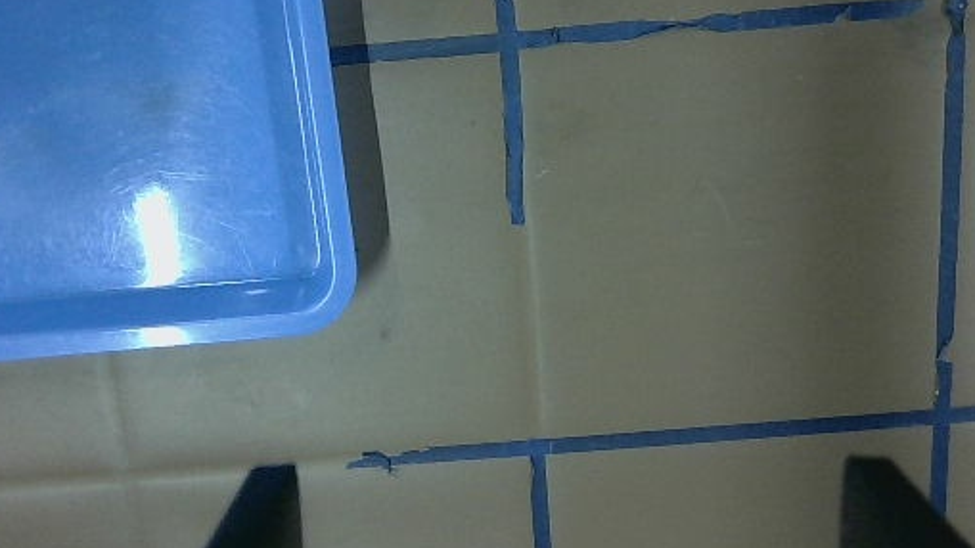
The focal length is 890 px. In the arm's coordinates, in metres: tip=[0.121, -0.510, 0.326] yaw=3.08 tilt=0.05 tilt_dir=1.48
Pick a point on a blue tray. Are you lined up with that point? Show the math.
Blue tray: pixel (115, 163)
Where the gripper would land: (524, 168)
Gap right in the picture ≈ -0.222 m
Gap up in the picture ≈ 0.008 m
Picture right, in the arm's axes = (cos(yaw), sin(yaw)) = (cos(3.08), sin(3.08)) = (-0.998, 0.062)
Picture up, in the arm's axes = (-sin(yaw), cos(yaw)) = (-0.062, -0.998)
Move = gap right · picture right + gap up · picture up = -0.222 · (-0.998, 0.062) + 0.008 · (-0.062, -0.998) = (0.221, -0.022) m
Goal = tip + move = (0.121, -0.510) + (0.221, -0.022) = (0.342, -0.532) m
Length of the move = √(0.221² + (-0.022)²) = 0.222 m
Lined up (within 0.02 m)? 0.222 ≥ 0.02, so no
